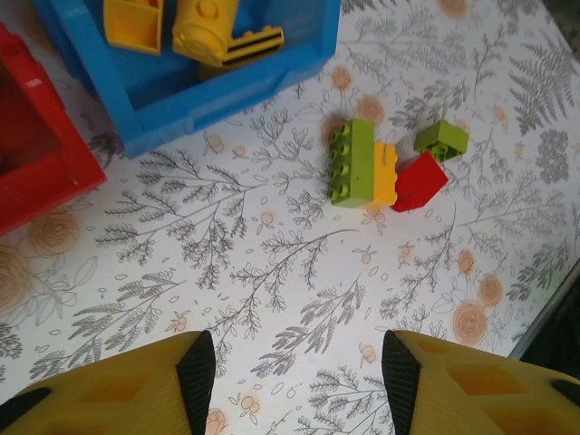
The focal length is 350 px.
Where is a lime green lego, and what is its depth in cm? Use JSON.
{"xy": [444, 140], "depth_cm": 29.7}
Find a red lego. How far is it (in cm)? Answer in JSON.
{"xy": [421, 178], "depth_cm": 28.3}
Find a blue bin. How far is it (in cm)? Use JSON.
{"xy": [176, 103], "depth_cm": 20.1}
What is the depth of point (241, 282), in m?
0.254
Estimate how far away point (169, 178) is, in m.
0.248
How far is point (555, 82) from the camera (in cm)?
40.9
